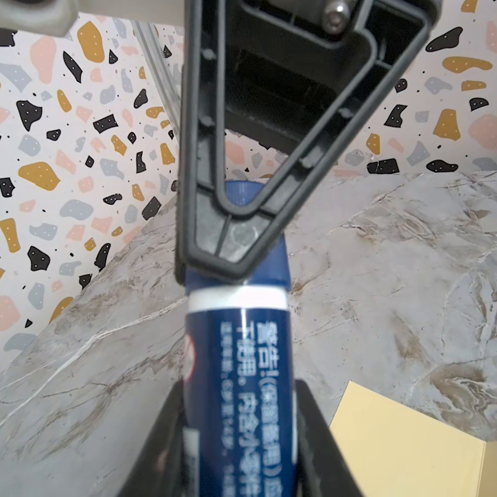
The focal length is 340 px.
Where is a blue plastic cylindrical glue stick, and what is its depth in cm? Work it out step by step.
Location: (237, 369)
Endpoints: (183, 368), (292, 366)
Size in pixels = √((292 - 183)² + (368 - 366)²) = 109 px
Actual size ≈ 2.3 cm
Distance = focal length · actual size / size in pixels = 340 · 2.3 / 109 = 7.2 cm
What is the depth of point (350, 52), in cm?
9.2
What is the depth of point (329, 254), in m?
0.48
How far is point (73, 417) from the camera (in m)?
0.39
